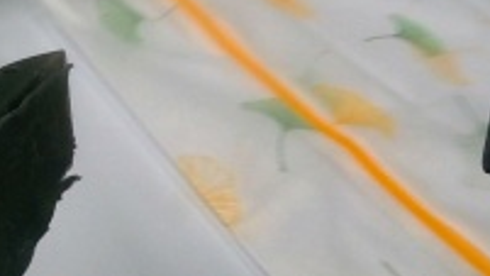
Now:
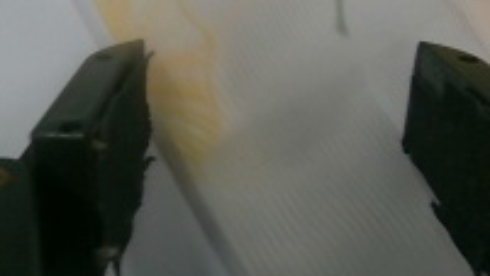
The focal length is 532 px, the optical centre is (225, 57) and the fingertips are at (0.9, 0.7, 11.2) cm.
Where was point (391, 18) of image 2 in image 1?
[305, 165]
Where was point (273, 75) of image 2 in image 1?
[257, 190]
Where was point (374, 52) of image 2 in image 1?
[299, 178]
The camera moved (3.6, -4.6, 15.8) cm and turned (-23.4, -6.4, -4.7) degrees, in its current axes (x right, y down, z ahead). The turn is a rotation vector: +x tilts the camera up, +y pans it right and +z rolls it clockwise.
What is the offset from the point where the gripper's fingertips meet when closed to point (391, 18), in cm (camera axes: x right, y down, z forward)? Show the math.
Same point in image 1: (305, 165)
Lens distortion: small
With the camera's turn undone = (305, 165) rotated by (23.4, 6.4, 4.7) degrees = (367, -46)
Parallax in y = -46 - 18 = -64 px
Pixels from centre = -46 - 57 = -103 px
Depth = (focal length * move down - pixels from centre * move ahead) / parallax = (532 * (-4.6) - (-103) * 15.8) / (-64) = (-2447.2 - (-1627.4)) / (-64) = -819.8 / (-64) = 12.8 cm
Right of the camera = (x - centre x) * depth / focal length = (391 - 225) * 12.8 / 532 = 4.0 cm
Down from the camera = (y - centre y) * depth / focal length = (18 - 57) * 12.8 / 532 = -0.9 cm
Offset = (right, down, depth) - fingertips = (4.0, -0.9, 12.8) - (0.9, 0.7, 11.2) = (3.1, -1.6, 1.6) cm
Between the fingers? no
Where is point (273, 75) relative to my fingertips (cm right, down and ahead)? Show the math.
Same point in image 1: (257, 190)
Lens distortion: small
With the camera's turn undone = (257, 190) rotated by (23.4, 6.4, 4.7) degrees = (315, -26)
Parallax in y = -26 - 75 = -101 px
Pixels from centre = -26 - 57 = -83 px
Depth = (focal length * move down - pixels from centre * move ahead) / parallax = (532 * (-4.6) - (-83) * 15.8) / (-101) = (-2447.2 - (-1311.4)) / (-101) = -1135.8 / (-101) = 11.2 cm
Right of the camera = (x - centre x) * depth / focal length = (273 - 225) * 11.2 / 532 = 1.0 cm
Down from the camera = (y - centre y) * depth / focal length = (75 - 57) * 11.2 / 532 = 0.4 cm
Offset = (right, down, depth) - fingertips = (1.0, 0.4, 11.2) - (0.9, 0.7, 11.2) = (0.1, -0.3, 0.0) cm
Between the fingers? yes
